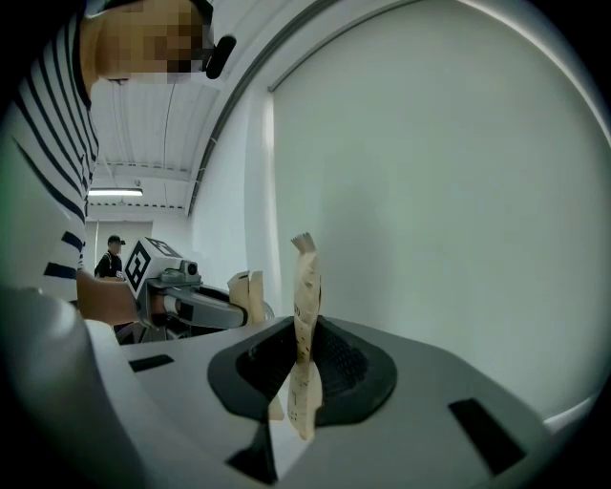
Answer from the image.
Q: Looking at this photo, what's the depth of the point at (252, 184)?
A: 66.2 cm
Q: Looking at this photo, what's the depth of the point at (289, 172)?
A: 65.0 cm
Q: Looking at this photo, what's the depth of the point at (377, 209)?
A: 38.0 cm
